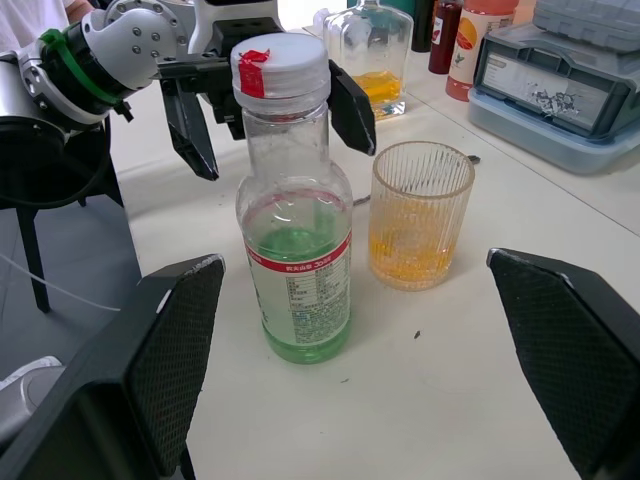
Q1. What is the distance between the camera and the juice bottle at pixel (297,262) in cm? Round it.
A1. 20 cm

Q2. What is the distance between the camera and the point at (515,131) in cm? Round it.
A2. 43 cm

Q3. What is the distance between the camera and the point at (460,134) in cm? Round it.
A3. 47 cm

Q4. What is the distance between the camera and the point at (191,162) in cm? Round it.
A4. 18 cm

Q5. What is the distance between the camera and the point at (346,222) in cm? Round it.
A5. 20 cm

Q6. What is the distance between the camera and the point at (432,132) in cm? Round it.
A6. 48 cm

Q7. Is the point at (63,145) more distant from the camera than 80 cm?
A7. no

